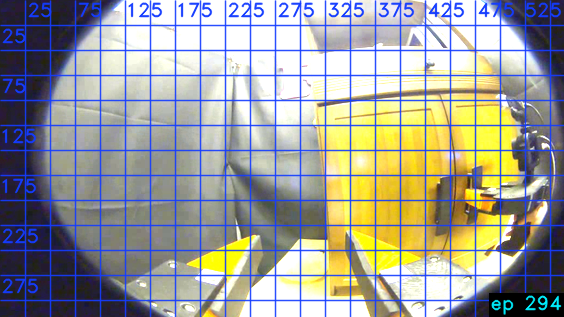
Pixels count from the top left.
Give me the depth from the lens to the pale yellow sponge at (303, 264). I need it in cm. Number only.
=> 47.7
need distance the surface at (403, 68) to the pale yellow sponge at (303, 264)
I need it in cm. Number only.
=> 70.6
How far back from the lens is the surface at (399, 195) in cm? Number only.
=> 28.3
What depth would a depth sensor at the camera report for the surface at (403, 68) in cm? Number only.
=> 27.5
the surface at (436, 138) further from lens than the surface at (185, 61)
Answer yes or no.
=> No.
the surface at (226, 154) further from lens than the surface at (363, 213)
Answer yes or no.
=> Yes.
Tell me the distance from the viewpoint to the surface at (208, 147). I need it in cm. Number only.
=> 106.0
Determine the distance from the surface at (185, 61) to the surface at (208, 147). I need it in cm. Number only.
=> 78.3
